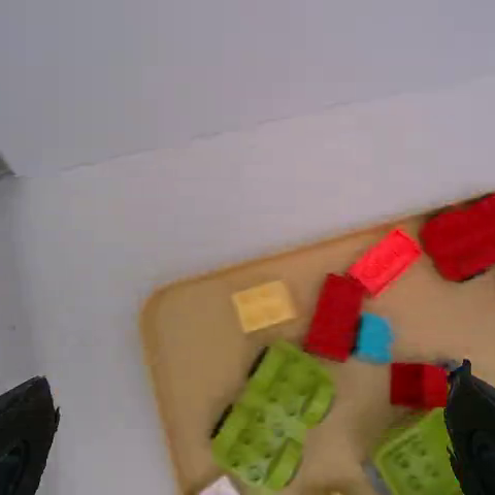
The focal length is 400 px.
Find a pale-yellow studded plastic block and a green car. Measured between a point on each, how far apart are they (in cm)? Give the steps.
Pale-yellow studded plastic block: pixel (264, 304), depth ≈ 31.0 cm
Green car: pixel (287, 397), depth ≈ 28.7 cm
Gap in the image plane ≈ 6.5 cm
Depth gap = 31.0 - 28.7 = 2.3 cm
Total distance = sqrt(gap in the image plane^2 + depth gap^2) = sqrt(6.5^2 + 2.3^2) = 6.9 cm
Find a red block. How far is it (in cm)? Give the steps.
Location: (397, 252)
Opposite edges: (373, 247), (398, 275)
Apparent span = sqrt((398 - 373)^2 + (275 - 247)^2) = 38 px
Real span ≈ 3.1 cm
Depth = focal length * real span / apparent span = 400 * 3.1 / 38 = 32.6 cm
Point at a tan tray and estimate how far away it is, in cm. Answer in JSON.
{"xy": [200, 355], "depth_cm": 31.1}
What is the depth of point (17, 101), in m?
0.273
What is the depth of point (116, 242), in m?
0.336
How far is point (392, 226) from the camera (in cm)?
35.5
